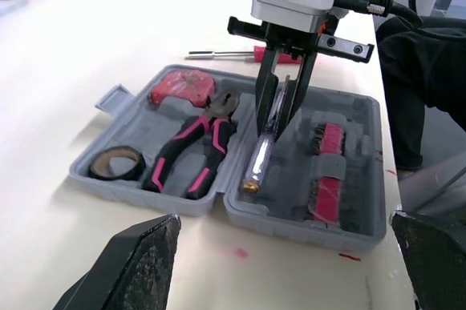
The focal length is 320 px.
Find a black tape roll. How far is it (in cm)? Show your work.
Pixel: (99, 166)
Opposite edges: (90, 164), (145, 162)
Size in the image = sqrt((145 - 90)^2 + (164 - 162)^2) = 55 px
Physical size ≈ 4.5 cm
Distance = focal length * physical size / size in the image = 320 * 4.5 / 55 = 26.2 cm
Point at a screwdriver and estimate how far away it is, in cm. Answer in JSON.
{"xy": [198, 54], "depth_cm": 42.6}
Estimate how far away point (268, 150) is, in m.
0.250
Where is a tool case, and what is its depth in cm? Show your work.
Pixel: (143, 126)
Opposite edges: (112, 122), (382, 179)
Size in the image = sqrt((382 - 112)^2 + (179 - 122)^2) = 276 px
Physical size ≈ 24.6 cm
Distance = focal length * physical size / size in the image = 320 * 24.6 / 276 = 28.5 cm
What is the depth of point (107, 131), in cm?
28.0
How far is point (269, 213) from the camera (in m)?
0.238
